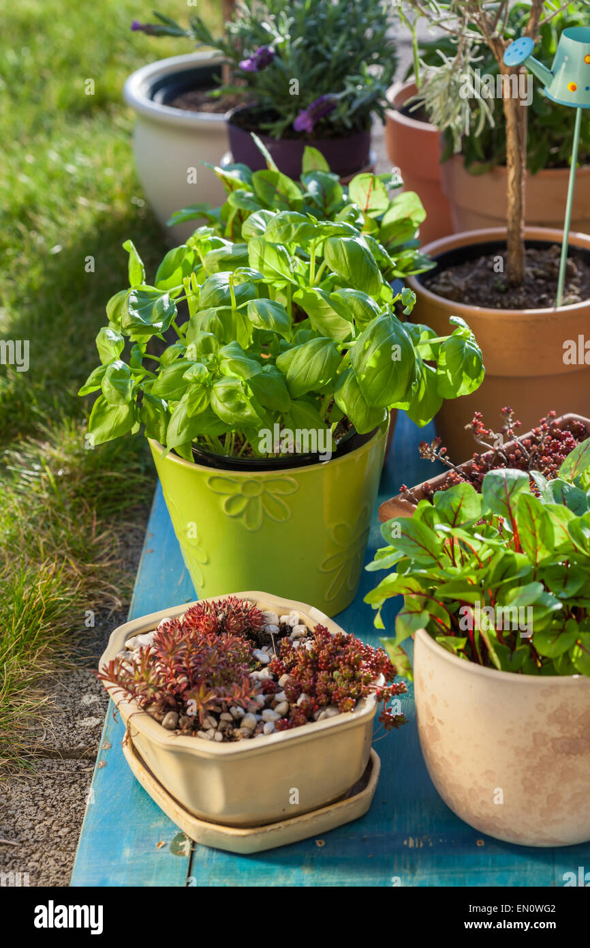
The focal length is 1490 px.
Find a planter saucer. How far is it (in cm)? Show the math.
Position in the image: (264, 833)
Endpoints: (152, 798), (362, 816)
Size in pixels = sqrt((362 - 152)^2 + (816 - 798)^2) = 211 px
Real size ≈ 13.0 cm
Depth = focal length * real size / size in pixels = 1490 * 13.0 / 211 = 91.8 cm
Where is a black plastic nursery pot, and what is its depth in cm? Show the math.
Position in the image: (283, 459)
Endpoints: (196, 463), (372, 436)
Size in pixels = sqrt((372 - 196)^2 + (463 - 436)^2) = 178 px
Real size ≈ 12.2 cm
Depth = focal length * real size / size in pixels = 1490 * 12.2 / 178 = 102.1 cm
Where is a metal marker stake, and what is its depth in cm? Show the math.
Position in the image: (569, 206)
Endpoints: (558, 304), (579, 109)
Size in pixels = sqrt((579 - 558)^2 + (304 - 109)^2) = 196 px
Real size ≈ 15.2 cm
Depth = focal length * real size / size in pixels = 1490 * 15.2 / 196 = 115.6 cm
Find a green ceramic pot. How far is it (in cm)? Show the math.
Position in the image: (274, 525)
Endpoints: (172, 523), (369, 525)
Size in pixels = sqrt((369 - 172)^2 + (525 - 523)^2) = 197 px
Real size ≈ 13.7 cm
Depth = focal length * real size / size in pixels = 1490 * 13.7 / 197 = 103.6 cm
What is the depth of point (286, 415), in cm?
99.2
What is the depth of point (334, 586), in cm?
108.5
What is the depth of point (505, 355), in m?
1.171
